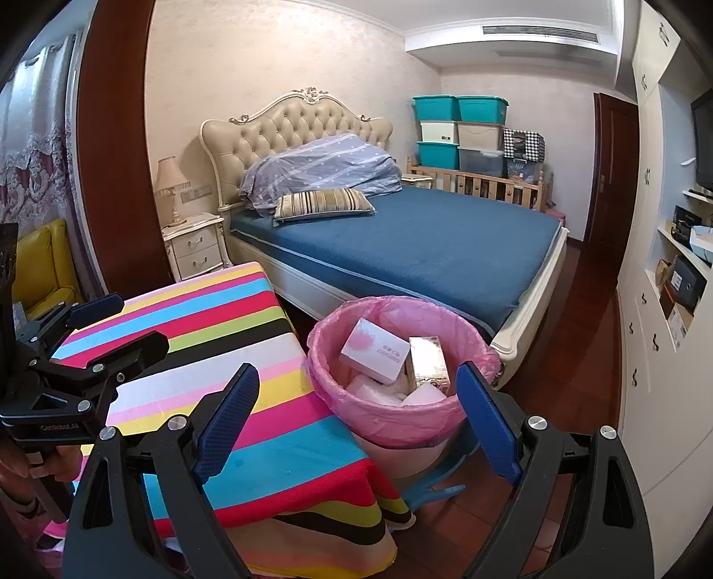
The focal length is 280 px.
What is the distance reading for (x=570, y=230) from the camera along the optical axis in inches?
109.38

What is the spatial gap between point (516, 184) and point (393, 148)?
1.496 metres

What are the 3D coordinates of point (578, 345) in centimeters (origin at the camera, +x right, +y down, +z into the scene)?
(136.9, 31.5, 129.2)

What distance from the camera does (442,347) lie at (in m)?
0.430

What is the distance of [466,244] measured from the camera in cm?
107.1

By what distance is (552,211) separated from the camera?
2.446m

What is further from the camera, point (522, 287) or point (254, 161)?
point (254, 161)

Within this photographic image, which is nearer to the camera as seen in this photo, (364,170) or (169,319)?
(169,319)

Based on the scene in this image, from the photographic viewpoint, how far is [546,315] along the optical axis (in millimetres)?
1585

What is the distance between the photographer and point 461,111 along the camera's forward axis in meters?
2.518

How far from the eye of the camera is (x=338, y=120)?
222.9 centimetres

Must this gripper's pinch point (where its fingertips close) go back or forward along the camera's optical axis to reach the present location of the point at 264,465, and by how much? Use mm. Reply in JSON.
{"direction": "forward", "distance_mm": 100}

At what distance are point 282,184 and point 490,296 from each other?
4.814 feet

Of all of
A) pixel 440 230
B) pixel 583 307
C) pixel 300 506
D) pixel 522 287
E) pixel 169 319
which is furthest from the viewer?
pixel 583 307

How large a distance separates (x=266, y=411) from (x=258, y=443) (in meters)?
0.045

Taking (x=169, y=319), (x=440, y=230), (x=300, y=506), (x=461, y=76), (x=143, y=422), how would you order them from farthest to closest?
1. (x=461, y=76)
2. (x=440, y=230)
3. (x=169, y=319)
4. (x=143, y=422)
5. (x=300, y=506)

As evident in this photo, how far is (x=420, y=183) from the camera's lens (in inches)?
119.94

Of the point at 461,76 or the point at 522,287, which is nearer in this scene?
the point at 522,287

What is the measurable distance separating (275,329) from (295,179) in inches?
60.69

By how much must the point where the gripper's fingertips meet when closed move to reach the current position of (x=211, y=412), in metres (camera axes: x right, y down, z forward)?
(-0.053, 0.005, -0.048)

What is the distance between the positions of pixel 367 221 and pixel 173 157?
1.415 metres

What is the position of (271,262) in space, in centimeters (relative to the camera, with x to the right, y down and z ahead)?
(-49.7, -18.2, 151.2)

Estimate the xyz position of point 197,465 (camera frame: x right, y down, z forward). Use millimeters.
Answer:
(-49, 52, 61)

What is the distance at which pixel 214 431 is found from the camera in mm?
74

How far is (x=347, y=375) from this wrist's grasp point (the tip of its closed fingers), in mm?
282

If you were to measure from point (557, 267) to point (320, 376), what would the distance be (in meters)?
1.472

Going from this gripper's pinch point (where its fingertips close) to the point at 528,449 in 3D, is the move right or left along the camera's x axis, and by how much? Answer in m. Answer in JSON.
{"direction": "right", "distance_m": 0.053}
